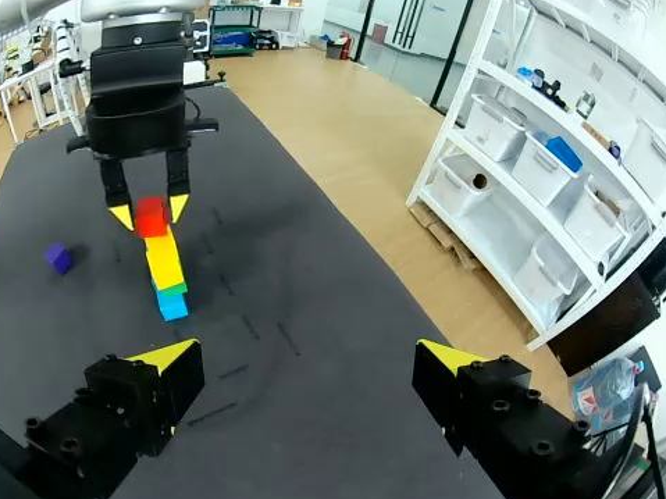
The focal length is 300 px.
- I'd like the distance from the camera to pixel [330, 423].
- 10.8in
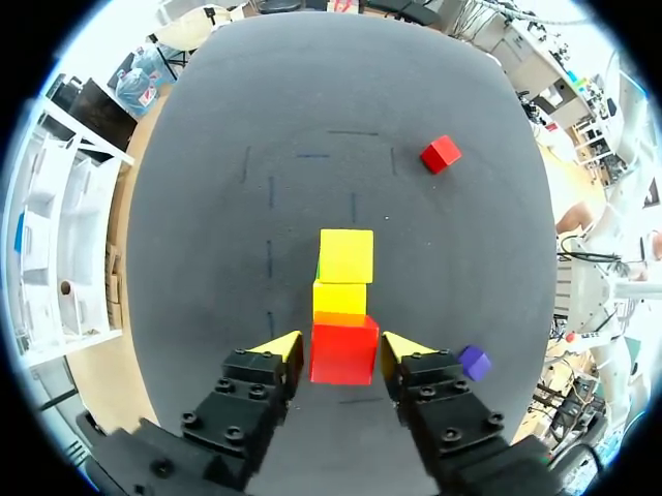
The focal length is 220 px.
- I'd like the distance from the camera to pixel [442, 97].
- 9.4in
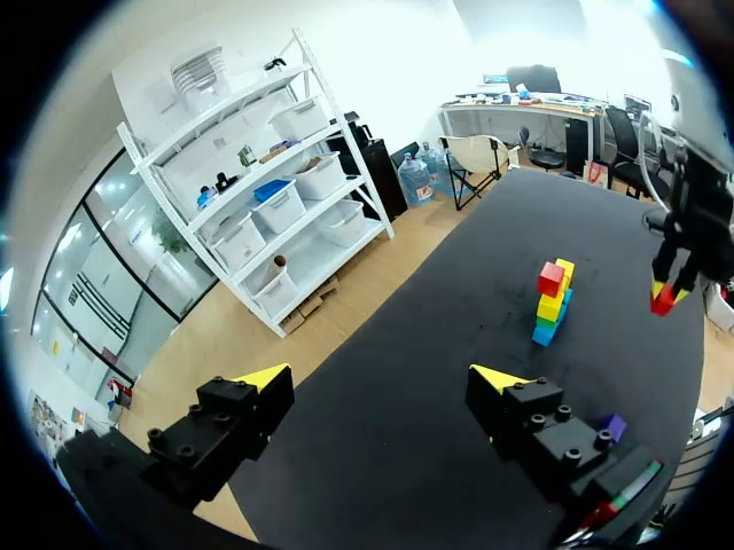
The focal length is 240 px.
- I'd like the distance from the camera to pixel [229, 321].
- 73.7in
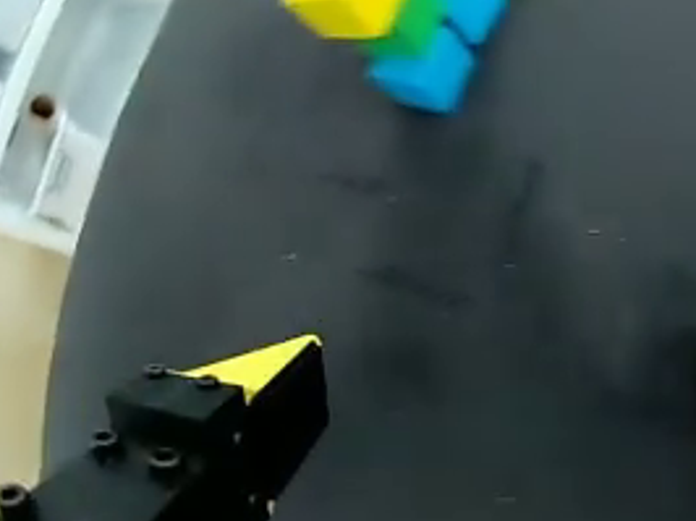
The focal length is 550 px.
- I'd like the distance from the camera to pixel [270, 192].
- 11.8in
